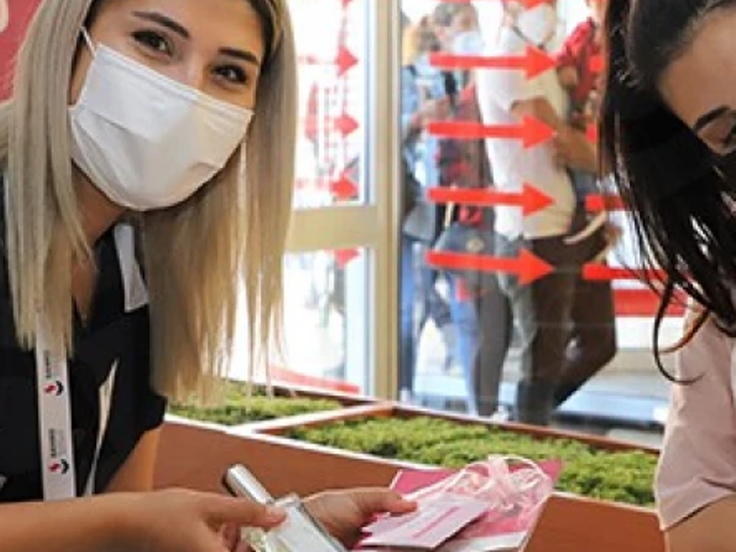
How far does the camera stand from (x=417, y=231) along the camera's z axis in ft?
19.0

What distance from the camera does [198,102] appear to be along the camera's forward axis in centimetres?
159

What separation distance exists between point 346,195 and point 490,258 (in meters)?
0.63

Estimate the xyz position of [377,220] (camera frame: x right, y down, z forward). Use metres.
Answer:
(0.04, -0.20, 5.62)

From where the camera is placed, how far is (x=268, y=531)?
1.54m

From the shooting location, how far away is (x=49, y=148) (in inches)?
60.2

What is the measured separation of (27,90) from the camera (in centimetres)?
155

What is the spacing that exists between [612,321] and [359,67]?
1352 mm

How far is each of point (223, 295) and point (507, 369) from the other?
4.27m

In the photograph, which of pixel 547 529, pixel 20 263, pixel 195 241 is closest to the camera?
pixel 20 263

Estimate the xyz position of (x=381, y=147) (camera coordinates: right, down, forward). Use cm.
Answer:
(5, -47, 566)

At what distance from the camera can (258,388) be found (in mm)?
3893

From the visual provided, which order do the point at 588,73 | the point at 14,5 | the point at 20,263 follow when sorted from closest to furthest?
the point at 20,263, the point at 14,5, the point at 588,73

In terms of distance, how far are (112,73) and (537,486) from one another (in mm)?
629

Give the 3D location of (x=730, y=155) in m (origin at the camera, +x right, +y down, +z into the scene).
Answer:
(0.35, -0.12, 1.51)

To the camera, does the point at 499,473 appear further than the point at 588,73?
No

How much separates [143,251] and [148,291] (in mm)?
47

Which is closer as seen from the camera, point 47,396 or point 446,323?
point 47,396

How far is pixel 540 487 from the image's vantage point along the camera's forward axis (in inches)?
65.4

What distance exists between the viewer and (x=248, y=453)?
3.31 m

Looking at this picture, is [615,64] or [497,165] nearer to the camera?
[615,64]

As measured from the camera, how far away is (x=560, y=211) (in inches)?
226

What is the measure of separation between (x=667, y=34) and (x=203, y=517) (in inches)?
25.5
